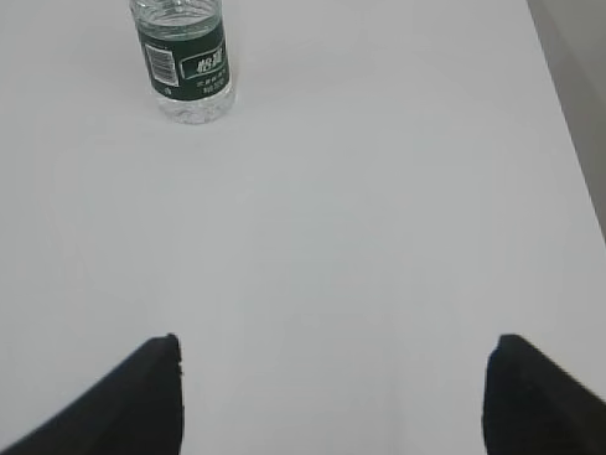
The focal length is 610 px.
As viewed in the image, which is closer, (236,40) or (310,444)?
(310,444)

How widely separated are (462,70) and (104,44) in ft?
0.966

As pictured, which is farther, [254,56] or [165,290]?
[254,56]

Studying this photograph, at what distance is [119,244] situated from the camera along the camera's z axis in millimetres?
394

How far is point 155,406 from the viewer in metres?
0.101

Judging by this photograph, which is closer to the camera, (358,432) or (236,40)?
(358,432)

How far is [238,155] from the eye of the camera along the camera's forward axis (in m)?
0.441

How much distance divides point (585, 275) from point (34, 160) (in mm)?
379

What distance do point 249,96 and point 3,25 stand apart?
0.698ft

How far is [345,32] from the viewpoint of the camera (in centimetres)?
52.6

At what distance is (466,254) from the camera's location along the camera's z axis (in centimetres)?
39.9

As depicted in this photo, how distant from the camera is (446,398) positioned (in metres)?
0.342

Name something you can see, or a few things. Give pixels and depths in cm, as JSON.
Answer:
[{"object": "bottle", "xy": [181, 40], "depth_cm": 41.7}]

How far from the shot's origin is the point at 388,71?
0.500m

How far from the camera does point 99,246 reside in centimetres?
39.3

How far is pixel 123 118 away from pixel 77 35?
0.345 feet

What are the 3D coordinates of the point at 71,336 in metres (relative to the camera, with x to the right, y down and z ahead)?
(-0.132, 0.063, 0.358)

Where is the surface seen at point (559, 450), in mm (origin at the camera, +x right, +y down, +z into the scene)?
(37, 32, 85)
